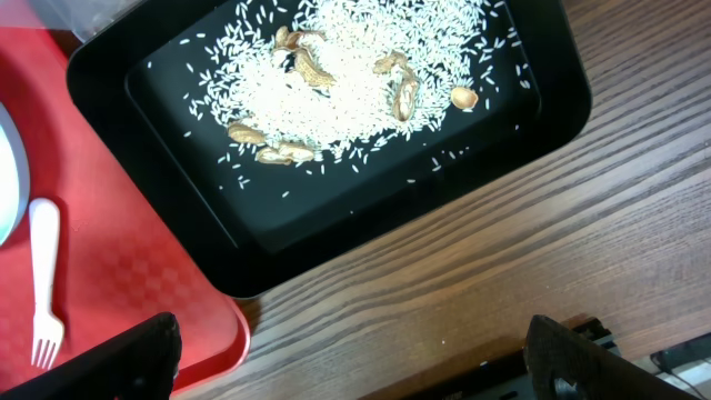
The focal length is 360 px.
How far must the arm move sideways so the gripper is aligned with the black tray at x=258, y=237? 7.4 cm left
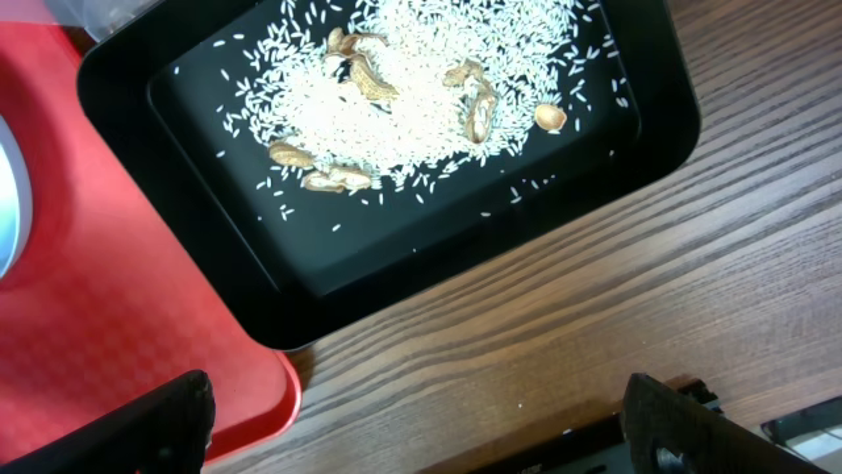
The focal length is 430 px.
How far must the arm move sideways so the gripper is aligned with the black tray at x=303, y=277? 7.6 cm left
